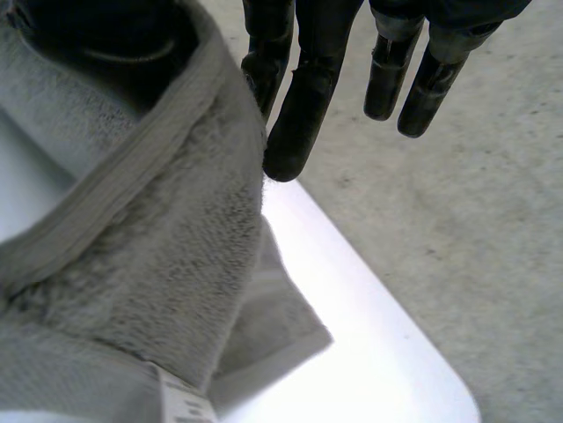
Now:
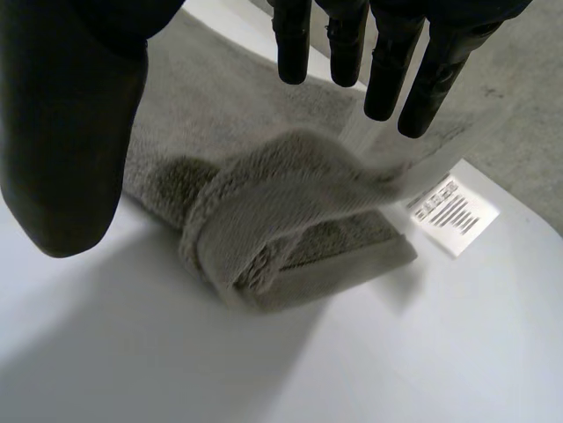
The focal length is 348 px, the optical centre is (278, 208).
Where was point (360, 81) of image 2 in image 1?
[322, 210]
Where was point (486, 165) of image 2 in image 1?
[420, 317]
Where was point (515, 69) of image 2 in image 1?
[453, 238]
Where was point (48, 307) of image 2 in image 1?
out of view
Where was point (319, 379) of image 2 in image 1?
out of view
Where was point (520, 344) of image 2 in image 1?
out of view
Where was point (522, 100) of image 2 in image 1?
[457, 268]
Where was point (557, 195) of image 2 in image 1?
[479, 364]
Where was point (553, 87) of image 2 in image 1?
[482, 264]
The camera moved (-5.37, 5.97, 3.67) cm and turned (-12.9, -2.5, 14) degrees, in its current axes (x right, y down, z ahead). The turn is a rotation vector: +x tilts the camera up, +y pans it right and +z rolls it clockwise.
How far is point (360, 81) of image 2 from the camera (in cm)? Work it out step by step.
Same point in image 1: (322, 210)
Lens distortion: small
Corrected for the turn = (322, 210) rotated by (12.9, 2.5, -14) degrees = (328, 118)
Parallax in y = 118 - 81 = 37 px
Pixels from centre = 118 - 208 = -90 px
Depth = (focal length · move down - pixels from centre · move ahead) / parallax = (348 · 5.97 - (-90) · 3.67) / 37 = (2077.56 - (-330.3)) / 37 = 2407.86 / 37 = 65.1 cm
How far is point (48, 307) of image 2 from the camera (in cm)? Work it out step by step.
Same point in image 1: out of view, so can't triangulate
Depth by eye ≈ 21.3 cm
